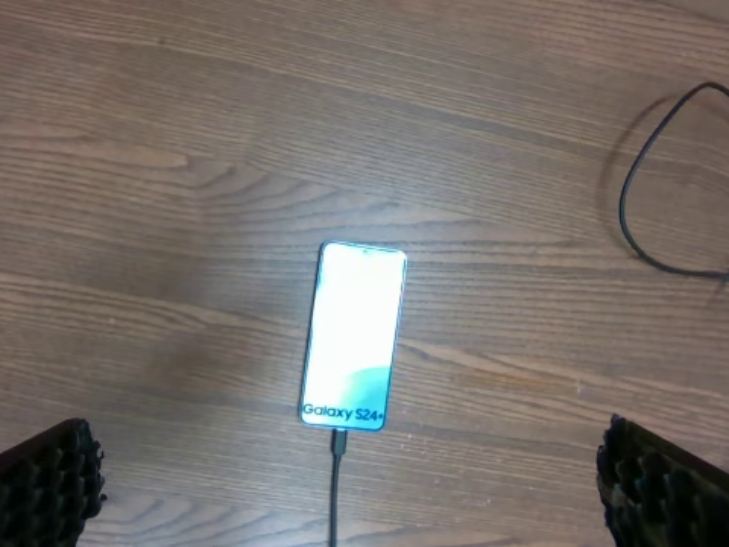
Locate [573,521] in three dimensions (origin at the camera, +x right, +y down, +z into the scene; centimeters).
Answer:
(19.7, 23.5, 47.5)

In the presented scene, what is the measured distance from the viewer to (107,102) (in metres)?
0.394

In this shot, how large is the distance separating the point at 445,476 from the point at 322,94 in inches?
14.09

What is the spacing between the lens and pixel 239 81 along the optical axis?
1.373ft

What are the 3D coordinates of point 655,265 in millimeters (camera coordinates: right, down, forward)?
(286, -8, 501)

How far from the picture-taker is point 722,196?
521mm

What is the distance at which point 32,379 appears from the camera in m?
0.377

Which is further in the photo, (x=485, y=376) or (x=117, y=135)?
(x=485, y=376)

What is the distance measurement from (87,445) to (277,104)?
383mm

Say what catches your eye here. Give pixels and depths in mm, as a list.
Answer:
- charger [334,494]: 426 mm

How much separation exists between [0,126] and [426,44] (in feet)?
1.209

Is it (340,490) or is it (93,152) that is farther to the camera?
(340,490)

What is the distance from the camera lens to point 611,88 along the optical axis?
19.56 inches

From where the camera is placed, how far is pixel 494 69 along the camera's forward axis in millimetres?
470

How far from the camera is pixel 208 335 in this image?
16.03 inches

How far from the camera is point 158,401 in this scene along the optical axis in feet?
1.303

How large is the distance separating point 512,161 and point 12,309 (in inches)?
17.70
